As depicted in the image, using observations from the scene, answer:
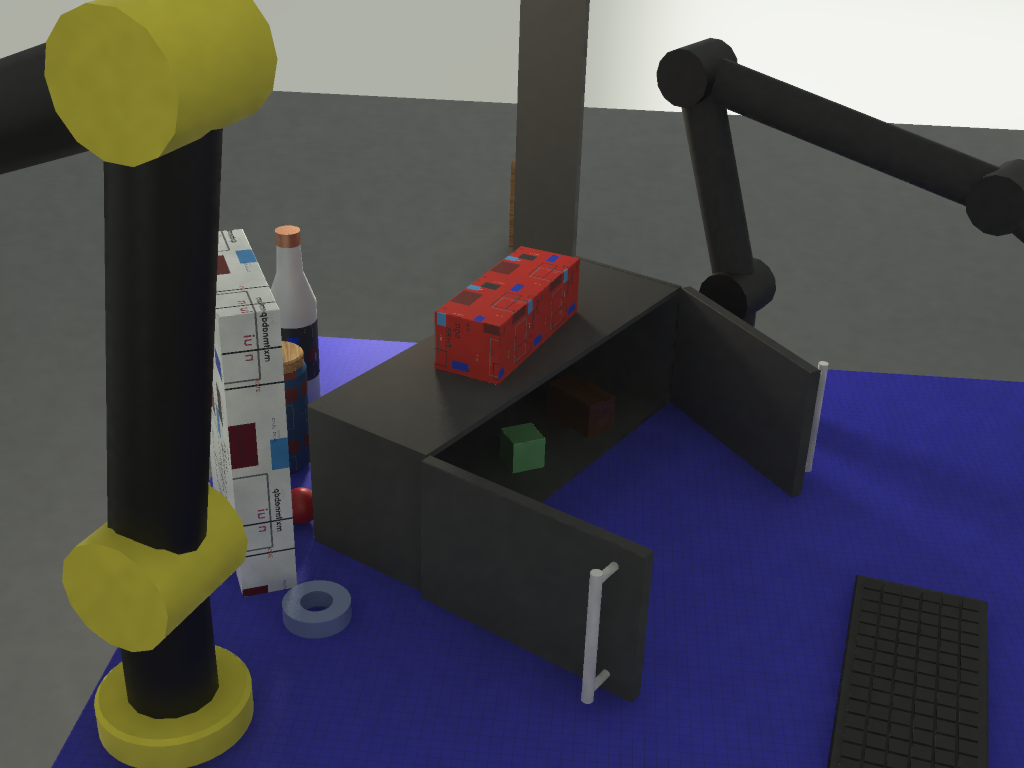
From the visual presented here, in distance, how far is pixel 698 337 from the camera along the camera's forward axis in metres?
1.570

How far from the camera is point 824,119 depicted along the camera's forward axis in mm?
1479

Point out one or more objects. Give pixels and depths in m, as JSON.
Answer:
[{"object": "keyboard", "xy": [912, 680], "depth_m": 1.176}]

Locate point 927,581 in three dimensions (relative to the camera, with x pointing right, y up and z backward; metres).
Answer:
(0.433, -0.206, -1.338)

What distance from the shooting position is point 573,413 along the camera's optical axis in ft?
5.149

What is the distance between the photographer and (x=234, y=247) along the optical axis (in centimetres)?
127.5

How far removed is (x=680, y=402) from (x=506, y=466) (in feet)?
0.881

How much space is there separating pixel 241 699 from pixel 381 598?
0.217 meters

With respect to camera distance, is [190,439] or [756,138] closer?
[190,439]

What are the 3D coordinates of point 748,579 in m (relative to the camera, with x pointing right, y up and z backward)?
(0.245, -0.203, -1.332)

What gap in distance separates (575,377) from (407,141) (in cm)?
395.8

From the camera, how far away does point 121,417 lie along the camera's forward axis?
3.080 ft

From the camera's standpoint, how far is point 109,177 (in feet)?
2.790

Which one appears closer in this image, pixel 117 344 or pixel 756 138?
pixel 117 344

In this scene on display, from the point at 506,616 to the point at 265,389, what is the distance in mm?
311

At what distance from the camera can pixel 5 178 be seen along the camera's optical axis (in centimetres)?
486.3

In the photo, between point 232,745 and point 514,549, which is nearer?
point 232,745

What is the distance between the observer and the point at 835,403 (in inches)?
65.84
